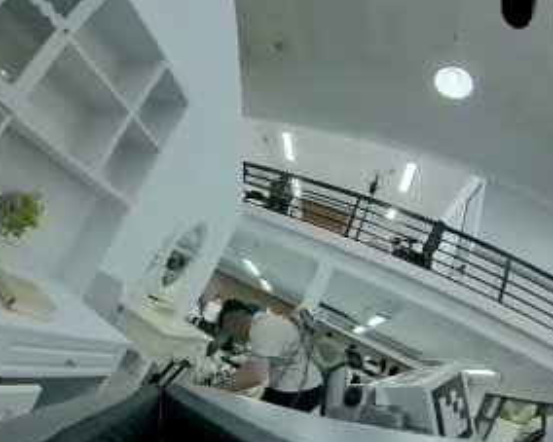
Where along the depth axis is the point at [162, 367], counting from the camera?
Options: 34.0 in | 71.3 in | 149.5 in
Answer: 71.3 in
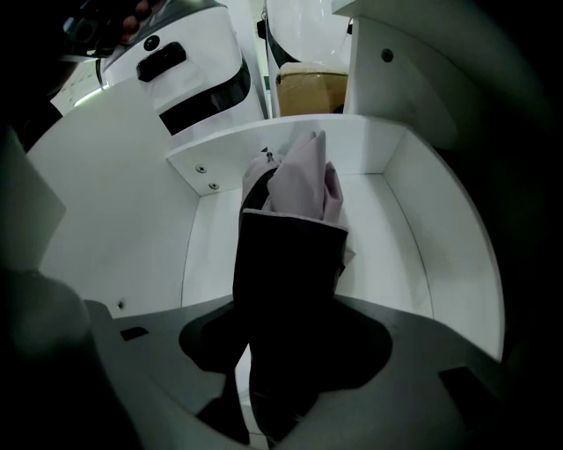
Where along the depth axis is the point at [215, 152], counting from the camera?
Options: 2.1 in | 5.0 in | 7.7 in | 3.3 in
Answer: 5.0 in
